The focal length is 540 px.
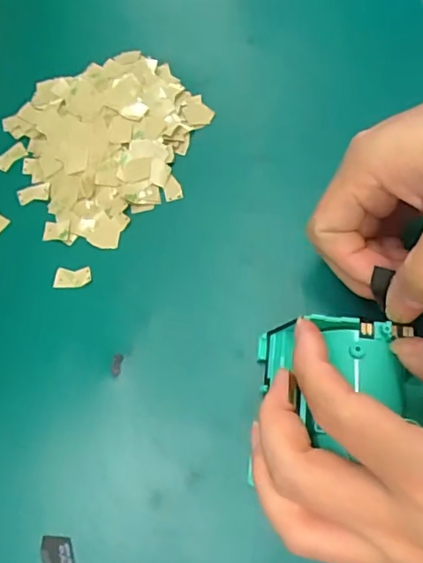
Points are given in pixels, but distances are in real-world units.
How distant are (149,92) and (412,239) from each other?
0.582 feet

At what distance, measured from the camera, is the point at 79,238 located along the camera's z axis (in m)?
0.307

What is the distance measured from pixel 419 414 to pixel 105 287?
17.0 cm

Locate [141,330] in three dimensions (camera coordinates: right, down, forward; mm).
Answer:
(-37, 26, 288)

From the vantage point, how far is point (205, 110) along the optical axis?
1.081 feet

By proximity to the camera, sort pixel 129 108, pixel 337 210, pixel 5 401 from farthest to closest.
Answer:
pixel 129 108 → pixel 5 401 → pixel 337 210

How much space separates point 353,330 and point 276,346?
40mm

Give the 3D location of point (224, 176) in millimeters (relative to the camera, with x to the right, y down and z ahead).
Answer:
(8, -64, 326)

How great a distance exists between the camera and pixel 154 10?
532 millimetres

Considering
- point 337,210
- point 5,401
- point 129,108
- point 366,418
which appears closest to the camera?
point 366,418

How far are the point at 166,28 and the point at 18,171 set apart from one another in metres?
0.305

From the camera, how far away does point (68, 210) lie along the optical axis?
31.2cm

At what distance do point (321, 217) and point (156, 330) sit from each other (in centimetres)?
10.5

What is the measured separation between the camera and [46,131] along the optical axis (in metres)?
0.327

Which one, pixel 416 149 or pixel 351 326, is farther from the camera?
pixel 351 326

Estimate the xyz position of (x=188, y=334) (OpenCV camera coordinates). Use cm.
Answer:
(-1.2, 2.7, 28.6)

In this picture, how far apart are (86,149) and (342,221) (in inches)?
6.37

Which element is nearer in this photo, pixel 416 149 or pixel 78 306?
pixel 416 149

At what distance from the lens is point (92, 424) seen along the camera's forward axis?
27.4 cm

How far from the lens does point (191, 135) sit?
32.6 centimetres

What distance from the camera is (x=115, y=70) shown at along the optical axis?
334 mm

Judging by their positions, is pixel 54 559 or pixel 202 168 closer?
pixel 54 559

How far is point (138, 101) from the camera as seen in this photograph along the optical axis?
0.324 m
